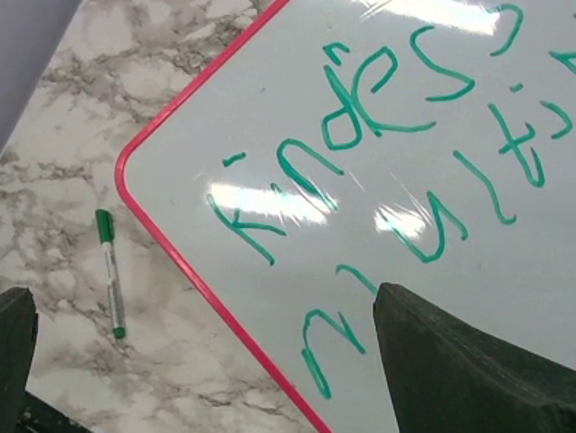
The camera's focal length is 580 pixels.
Input: Depth reading at the spot at pixel (404, 27)? Round it.
Output: 34 cm
Input: Depth reading at the spot at pixel (326, 177)? Round it.
Output: 34 cm
Input: Depth reading at the spot at pixel (249, 47)? Round it.
Output: 34 cm
Input: Depth reading at the spot at pixel (389, 82)? Round it.
Output: 34 cm
Input: Depth reading at the spot at pixel (123, 196)? Round it.
Output: 35 cm
Input: Depth reading at the spot at pixel (57, 56)? Round it.
Output: 74 cm
